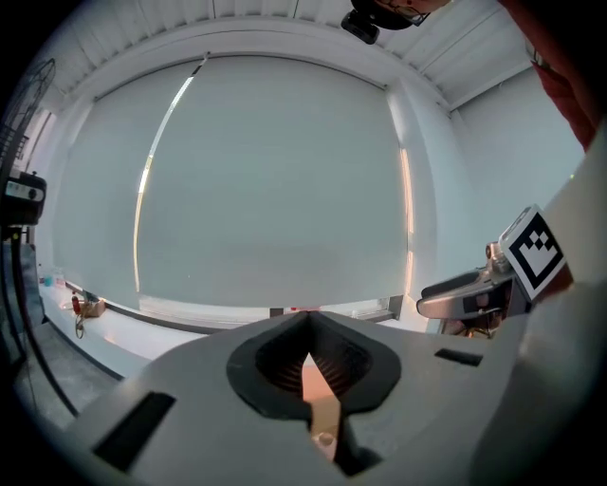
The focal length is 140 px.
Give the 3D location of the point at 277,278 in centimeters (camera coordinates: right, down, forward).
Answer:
(-12.8, 19.0, 68.6)

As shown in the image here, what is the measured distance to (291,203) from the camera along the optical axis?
710 mm

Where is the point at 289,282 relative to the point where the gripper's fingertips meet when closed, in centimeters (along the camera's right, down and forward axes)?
(-7.6, 15.9, 58.9)

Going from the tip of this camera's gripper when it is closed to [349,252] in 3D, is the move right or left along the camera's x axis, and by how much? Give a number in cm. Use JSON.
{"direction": "right", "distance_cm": 25.2}

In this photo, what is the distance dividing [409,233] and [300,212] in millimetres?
824

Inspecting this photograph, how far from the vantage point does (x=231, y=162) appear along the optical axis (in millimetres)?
643

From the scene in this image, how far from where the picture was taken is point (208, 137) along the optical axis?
1.997 feet

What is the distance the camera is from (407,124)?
83.3 centimetres

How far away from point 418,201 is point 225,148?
128.1cm

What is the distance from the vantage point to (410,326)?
0.811m

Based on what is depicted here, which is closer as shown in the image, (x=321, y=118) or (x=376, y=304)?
(x=321, y=118)

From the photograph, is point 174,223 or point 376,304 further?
point 376,304

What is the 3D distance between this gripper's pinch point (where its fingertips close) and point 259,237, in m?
0.607

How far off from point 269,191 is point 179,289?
2.250ft

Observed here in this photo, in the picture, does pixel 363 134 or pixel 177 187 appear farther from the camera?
pixel 363 134

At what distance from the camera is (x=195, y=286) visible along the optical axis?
1.944 feet

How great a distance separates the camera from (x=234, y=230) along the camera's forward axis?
2.120ft

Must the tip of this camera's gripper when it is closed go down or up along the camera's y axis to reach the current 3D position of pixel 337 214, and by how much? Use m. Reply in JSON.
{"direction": "up", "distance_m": 0.193}

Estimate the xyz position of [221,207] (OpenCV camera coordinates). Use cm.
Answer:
(-39.9, -16.1, 63.3)

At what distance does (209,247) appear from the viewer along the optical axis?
0.616m

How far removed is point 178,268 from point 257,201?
1.729 ft

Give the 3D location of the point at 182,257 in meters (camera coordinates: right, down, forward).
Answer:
(-0.600, 0.087, 0.583)

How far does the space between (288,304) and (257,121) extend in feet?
3.403

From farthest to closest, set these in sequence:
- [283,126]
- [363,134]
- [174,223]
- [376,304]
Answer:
[376,304] → [363,134] → [283,126] → [174,223]

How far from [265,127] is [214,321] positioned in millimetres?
1205

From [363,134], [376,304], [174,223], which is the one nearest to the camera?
[174,223]

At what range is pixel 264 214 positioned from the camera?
67.9 cm
